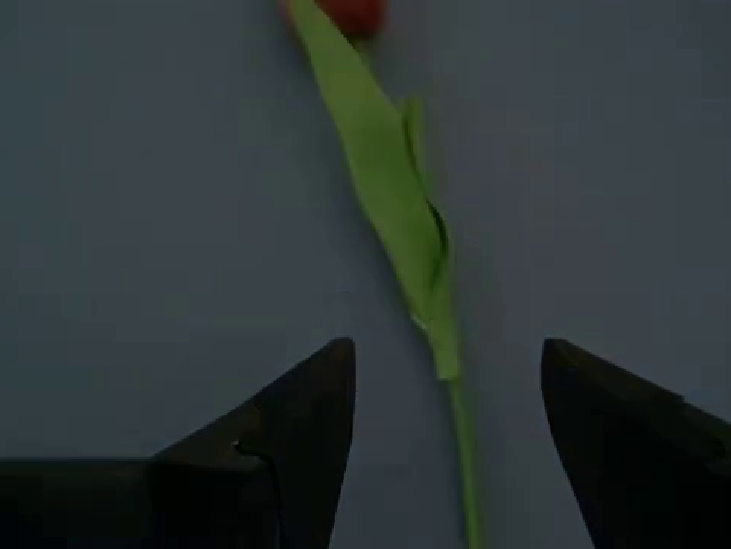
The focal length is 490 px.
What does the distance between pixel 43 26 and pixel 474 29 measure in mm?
152

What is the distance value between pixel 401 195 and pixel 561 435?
0.089 meters

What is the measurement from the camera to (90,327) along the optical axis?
157 millimetres

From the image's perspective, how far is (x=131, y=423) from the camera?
15.2 cm

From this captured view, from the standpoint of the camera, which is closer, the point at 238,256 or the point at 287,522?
the point at 287,522

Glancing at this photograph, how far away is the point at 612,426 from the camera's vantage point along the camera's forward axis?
7.2cm

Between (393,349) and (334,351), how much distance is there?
6.8 centimetres

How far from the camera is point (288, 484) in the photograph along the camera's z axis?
0.064 m

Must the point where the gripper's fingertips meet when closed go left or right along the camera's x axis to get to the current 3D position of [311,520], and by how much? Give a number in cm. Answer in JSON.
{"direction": "left", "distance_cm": 2.8}

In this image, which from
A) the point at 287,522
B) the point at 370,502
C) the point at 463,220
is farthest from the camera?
the point at 463,220

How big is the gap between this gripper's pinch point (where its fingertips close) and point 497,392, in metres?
0.064

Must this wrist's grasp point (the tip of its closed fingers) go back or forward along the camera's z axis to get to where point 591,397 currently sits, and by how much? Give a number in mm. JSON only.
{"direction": "back", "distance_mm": 30}

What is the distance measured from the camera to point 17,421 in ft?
0.492

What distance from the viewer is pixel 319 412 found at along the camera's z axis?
7.6 centimetres

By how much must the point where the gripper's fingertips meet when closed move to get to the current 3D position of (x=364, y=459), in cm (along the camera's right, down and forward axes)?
(-2.0, 3.9, 4.8)

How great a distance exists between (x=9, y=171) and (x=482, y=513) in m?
0.185

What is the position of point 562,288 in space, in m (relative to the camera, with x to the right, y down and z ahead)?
(0.072, 0.005, 0.173)

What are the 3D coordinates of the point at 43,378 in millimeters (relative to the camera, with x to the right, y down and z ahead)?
(-94, 31, 153)

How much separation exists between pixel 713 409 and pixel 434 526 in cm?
11.2

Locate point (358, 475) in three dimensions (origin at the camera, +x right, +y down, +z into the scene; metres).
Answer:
(-0.002, 0.063, 0.155)

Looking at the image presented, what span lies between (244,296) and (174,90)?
7.5 centimetres

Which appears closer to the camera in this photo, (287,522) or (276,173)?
(287,522)

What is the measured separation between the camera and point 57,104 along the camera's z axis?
170 millimetres

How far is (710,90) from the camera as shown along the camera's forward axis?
0.198 m

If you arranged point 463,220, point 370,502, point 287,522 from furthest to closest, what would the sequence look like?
point 463,220, point 370,502, point 287,522

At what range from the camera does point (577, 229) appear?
17.9cm
